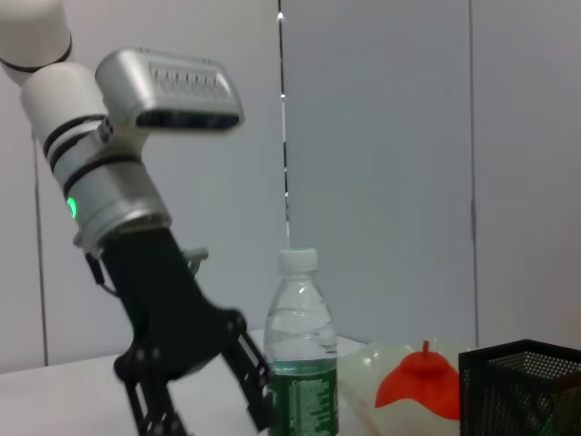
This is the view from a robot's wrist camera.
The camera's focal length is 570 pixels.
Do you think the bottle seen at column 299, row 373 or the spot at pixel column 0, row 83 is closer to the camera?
The nearer one is the bottle seen at column 299, row 373.
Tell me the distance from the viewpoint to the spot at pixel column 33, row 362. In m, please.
It's 0.806 m away.
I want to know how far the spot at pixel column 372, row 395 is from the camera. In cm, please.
Around 56.0 cm.
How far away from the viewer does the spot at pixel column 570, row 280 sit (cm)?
Somewhere near 57.6 cm.
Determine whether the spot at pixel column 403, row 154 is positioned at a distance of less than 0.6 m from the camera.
no
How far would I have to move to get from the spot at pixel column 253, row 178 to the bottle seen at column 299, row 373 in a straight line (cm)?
The distance is about 55.9 cm.
